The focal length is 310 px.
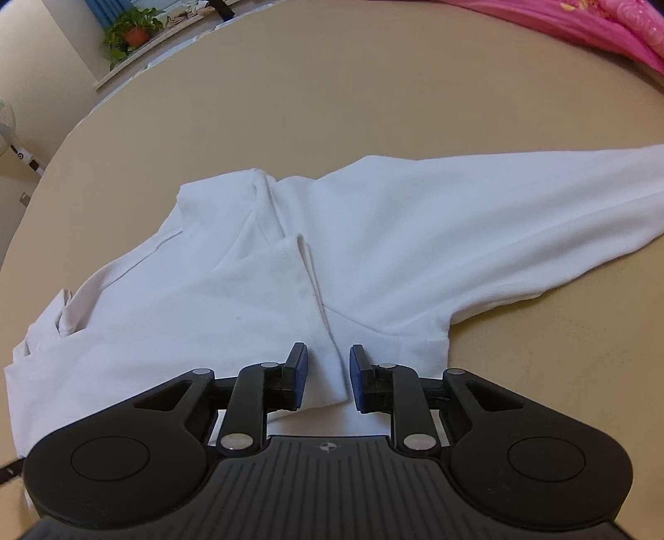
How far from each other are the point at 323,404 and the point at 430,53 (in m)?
0.458

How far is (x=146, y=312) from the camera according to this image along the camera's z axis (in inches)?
8.67

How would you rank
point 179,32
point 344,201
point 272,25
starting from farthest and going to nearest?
point 179,32
point 272,25
point 344,201

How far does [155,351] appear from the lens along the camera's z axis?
0.654 ft

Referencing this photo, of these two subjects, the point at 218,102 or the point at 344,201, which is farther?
the point at 218,102

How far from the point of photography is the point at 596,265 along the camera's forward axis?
156mm

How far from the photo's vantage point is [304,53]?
43.1cm

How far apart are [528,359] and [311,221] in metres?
0.168

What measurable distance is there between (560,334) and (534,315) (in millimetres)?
22

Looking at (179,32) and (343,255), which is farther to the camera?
(179,32)

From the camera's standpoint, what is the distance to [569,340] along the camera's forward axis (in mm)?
147

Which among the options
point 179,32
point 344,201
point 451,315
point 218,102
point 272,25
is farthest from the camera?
point 179,32

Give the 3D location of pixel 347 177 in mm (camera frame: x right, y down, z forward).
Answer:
(12, -76, 227)

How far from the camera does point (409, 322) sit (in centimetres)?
15.8

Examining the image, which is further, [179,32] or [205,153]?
[179,32]

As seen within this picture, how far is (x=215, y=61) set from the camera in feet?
1.822

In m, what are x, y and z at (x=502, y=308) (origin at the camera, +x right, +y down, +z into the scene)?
(0.104, 0.019, 0.169)

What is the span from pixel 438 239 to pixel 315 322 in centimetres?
8.8

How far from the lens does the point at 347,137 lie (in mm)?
280

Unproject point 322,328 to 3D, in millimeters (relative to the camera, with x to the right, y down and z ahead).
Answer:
(-5, 28, 172)

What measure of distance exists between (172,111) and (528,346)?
2.015 feet

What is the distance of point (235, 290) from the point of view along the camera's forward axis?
0.668 ft

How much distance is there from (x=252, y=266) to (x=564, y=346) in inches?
8.27
